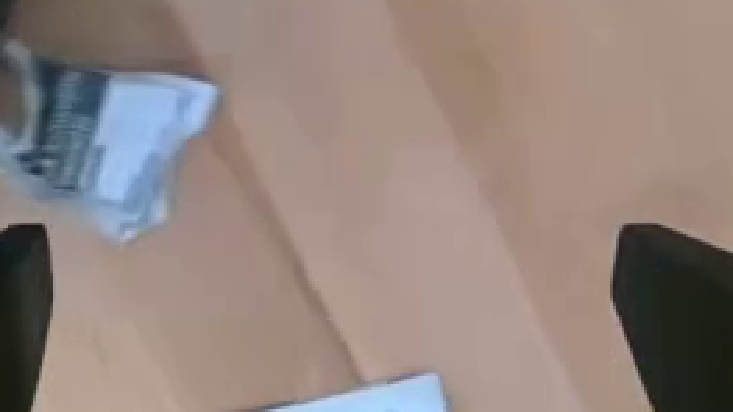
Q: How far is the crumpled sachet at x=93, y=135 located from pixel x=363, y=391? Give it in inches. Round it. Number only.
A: 4
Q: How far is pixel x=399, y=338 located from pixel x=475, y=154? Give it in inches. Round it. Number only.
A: 2
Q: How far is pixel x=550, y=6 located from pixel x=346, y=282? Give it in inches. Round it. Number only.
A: 3
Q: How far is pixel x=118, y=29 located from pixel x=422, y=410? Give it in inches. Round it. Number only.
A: 5
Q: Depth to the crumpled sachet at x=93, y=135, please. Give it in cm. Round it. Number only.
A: 21
